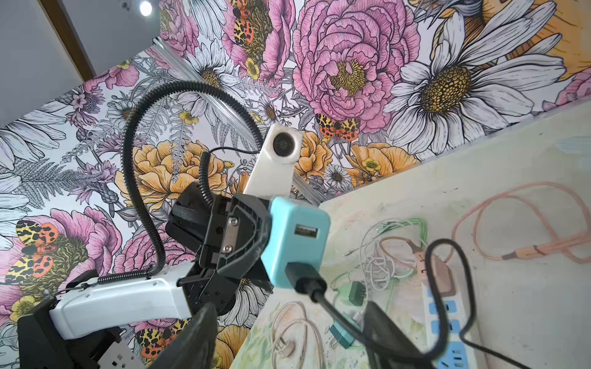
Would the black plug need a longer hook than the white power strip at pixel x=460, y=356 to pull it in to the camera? no
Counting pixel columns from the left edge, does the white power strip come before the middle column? no
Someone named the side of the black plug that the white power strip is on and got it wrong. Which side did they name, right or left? left
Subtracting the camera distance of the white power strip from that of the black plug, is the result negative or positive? negative
